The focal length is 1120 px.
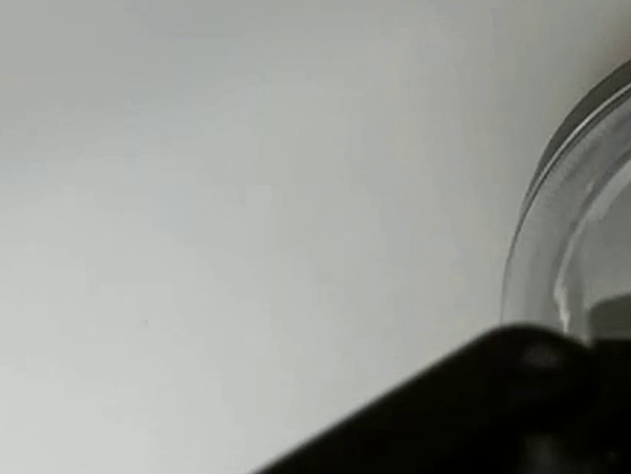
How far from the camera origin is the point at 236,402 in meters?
0.40

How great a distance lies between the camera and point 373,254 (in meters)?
0.37

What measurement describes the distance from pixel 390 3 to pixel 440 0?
0.050 feet

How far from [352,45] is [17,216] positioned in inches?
5.00

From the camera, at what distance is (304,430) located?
40.2 centimetres

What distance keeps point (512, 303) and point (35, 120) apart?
164mm

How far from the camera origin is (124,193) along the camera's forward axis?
1.241 feet

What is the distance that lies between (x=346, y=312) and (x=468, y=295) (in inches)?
1.64

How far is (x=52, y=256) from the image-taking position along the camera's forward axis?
1.288ft

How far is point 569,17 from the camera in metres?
0.33

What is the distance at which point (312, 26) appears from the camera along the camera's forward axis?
0.34m

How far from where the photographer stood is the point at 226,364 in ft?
1.30

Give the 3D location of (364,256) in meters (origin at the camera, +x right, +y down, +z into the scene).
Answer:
(0.016, 0.006, 0.371)

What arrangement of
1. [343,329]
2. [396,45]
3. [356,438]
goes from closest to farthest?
[356,438], [396,45], [343,329]

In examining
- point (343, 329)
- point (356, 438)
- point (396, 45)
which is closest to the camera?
point (356, 438)

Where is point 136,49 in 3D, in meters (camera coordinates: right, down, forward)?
(-0.055, -0.059, 0.358)

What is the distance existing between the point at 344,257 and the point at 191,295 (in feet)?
0.18

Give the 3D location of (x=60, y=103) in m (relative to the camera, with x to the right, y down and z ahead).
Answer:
(-0.079, -0.043, 0.370)

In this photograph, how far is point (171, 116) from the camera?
14.35 inches

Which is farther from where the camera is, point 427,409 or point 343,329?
point 343,329

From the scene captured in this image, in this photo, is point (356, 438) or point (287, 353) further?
point (287, 353)
